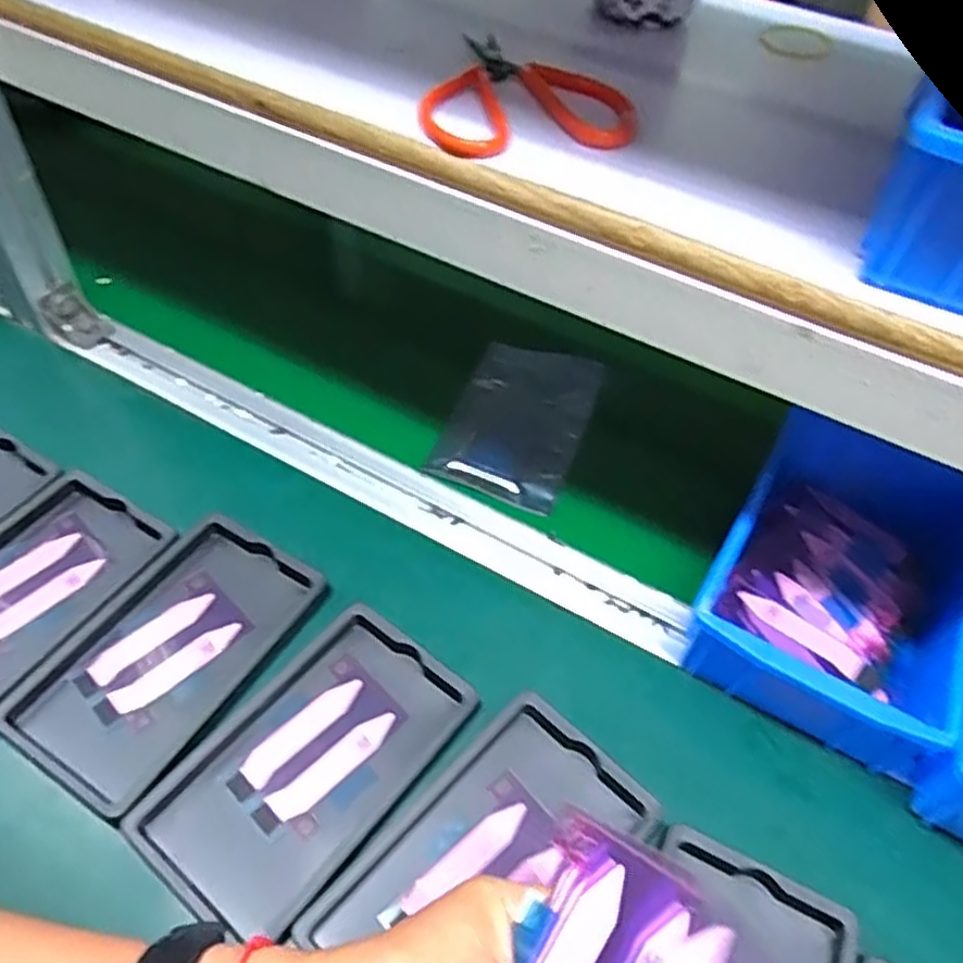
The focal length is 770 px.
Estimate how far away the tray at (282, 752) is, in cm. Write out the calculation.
Edge pixels: (427, 652), (180, 899)
Physical size ~ 17.7 cm
Apparent size = sqrt((427 - 180)**2 + (899 - 652)**2) = 349 px
Depth = focal length * physical size / apparent size = 770 * 17.7 / 349 = 39.1 cm
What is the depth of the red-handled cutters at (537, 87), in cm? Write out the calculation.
Edge pixels: (455, 75), (626, 146)
Physical size ~ 9.1 cm
Apparent size = sqrt((626 - 455)**2 + (146 - 75)**2) = 185 px
Depth = focal length * physical size / apparent size = 770 * 9.1 / 185 = 37.9 cm
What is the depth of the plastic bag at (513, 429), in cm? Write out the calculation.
Edge pixels: (547, 351), (485, 495)
Physical size ~ 11.4 cm
Apparent size = sqrt((547 - 485)**2 + (495 - 351)**2) = 157 px
Depth = focal length * physical size / apparent size = 770 * 11.4 / 157 = 55.9 cm
